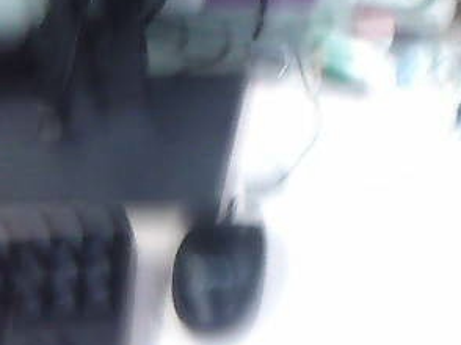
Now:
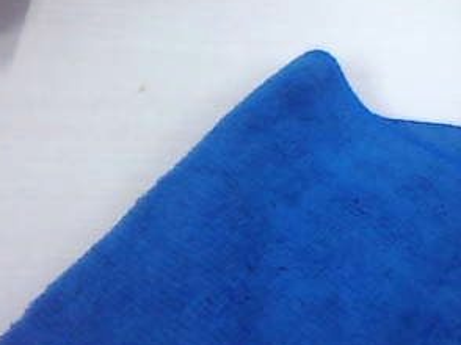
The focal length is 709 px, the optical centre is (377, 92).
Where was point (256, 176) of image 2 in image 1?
out of view
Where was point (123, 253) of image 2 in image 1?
out of view
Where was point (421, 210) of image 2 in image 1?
out of view
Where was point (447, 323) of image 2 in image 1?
out of view
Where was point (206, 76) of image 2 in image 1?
out of view
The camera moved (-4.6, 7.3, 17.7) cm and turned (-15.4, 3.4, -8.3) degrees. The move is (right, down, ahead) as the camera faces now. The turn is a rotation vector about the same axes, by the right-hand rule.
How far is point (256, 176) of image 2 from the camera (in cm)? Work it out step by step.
Same point in image 1: out of view, so can't triangulate
Depth by eye ~ 21.9 cm
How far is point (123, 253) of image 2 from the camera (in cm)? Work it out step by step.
Same point in image 1: out of view, so can't triangulate
Depth by eye ~ 19.5 cm
